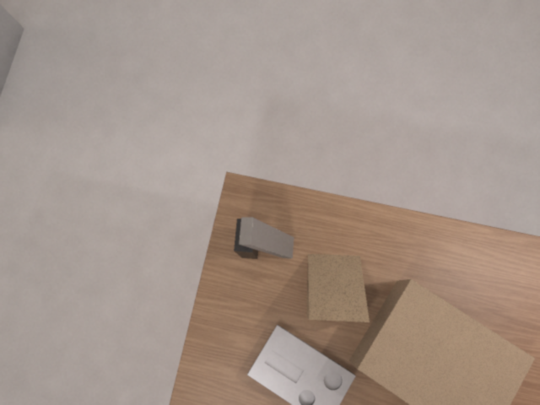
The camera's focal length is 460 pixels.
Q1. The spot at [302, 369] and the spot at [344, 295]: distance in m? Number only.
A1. 0.168

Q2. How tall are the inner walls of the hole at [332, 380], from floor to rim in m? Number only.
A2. 0.011

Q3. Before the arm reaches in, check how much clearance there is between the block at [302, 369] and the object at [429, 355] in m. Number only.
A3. 0.015

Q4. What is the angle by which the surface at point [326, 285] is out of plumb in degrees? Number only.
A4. 50

